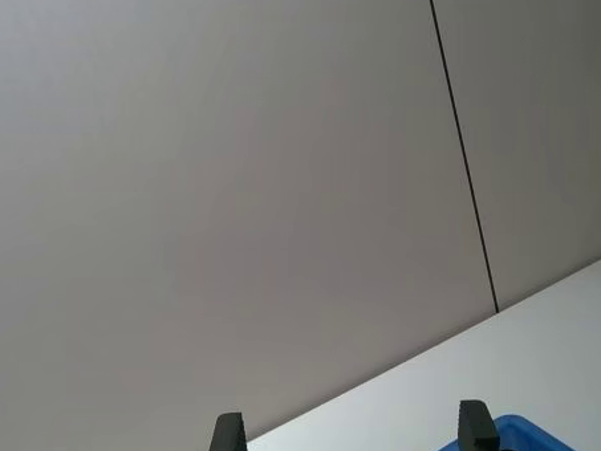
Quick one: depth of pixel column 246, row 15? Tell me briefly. It's 523 mm away.
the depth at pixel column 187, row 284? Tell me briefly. Close to 535 mm.
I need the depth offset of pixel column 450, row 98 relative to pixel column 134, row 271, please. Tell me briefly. Roughly 98 mm farther from the camera.
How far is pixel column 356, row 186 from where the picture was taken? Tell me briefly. That's 587 mm.
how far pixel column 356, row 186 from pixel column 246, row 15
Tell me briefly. The distance is about 209 mm.
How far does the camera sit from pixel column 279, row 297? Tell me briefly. It's 572 mm away.
